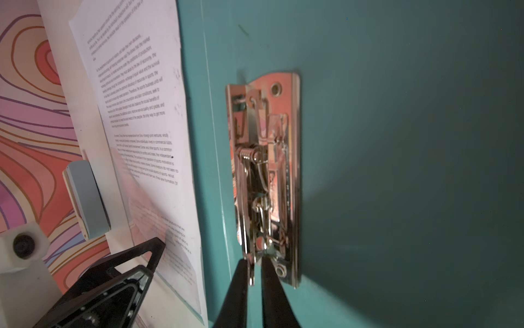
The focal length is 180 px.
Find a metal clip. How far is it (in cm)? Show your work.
Position in the image: (269, 170)
Edge pixels: (232, 180), (300, 180)
Apparent size = 300 - 232 = 68 px
True size ≈ 3.5 cm
Distance = focal length × true size / apparent size = 180 × 3.5 / 68 = 9.3 cm
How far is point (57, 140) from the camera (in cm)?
43.6
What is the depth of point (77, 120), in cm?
36.1
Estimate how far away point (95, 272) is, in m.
0.20
